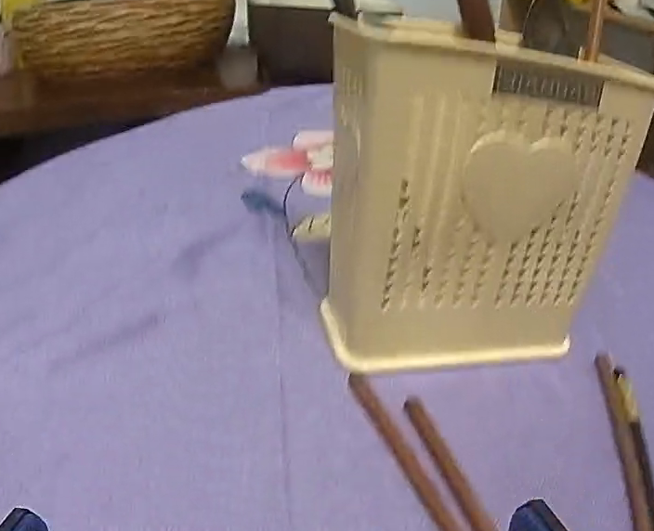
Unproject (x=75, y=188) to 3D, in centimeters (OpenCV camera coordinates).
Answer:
(-20.1, -6.7, 42.9)

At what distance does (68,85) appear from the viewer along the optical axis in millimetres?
805

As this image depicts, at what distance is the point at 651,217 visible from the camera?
489mm

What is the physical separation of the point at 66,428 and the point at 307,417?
0.341 ft

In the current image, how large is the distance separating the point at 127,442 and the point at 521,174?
0.195 meters

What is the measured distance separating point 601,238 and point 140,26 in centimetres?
71.4

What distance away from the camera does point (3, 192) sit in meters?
0.422

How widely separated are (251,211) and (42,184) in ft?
0.630

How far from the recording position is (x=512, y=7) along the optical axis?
4.290 ft

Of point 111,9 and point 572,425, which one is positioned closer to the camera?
point 572,425

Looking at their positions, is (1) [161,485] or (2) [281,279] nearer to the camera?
(1) [161,485]

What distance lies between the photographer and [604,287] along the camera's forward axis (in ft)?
1.189

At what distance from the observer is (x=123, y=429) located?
21.9cm

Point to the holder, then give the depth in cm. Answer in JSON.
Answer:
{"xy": [482, 208], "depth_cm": 23.1}

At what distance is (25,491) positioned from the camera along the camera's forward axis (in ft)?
0.603

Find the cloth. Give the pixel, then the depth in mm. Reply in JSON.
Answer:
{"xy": [110, 300], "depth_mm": 298}

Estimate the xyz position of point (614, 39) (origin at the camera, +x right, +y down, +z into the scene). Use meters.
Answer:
(0.691, -0.562, 1.173)

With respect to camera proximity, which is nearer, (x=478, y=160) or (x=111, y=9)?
(x=478, y=160)

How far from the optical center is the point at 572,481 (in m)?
0.216
